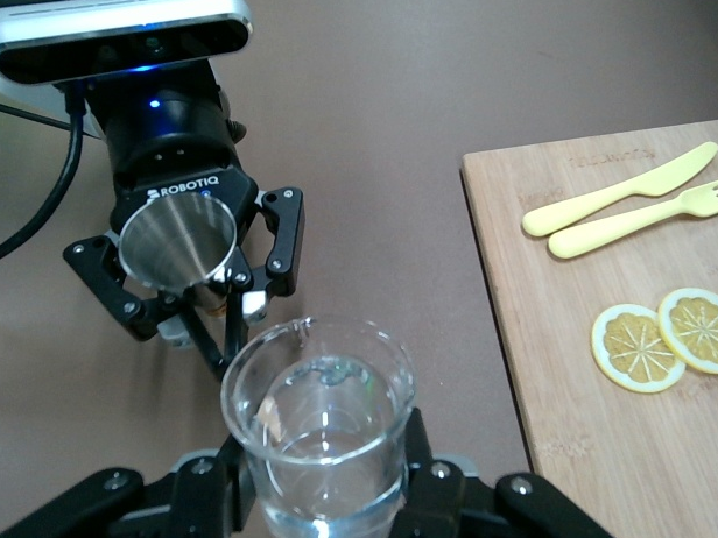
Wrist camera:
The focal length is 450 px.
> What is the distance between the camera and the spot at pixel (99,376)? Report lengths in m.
0.342 meters
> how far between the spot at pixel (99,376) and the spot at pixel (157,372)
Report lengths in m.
0.046 meters
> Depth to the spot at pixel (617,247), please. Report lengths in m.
0.325 meters
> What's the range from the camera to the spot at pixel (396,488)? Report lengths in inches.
5.2 inches
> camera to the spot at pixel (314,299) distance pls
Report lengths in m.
0.352 meters
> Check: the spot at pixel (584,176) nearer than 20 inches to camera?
yes
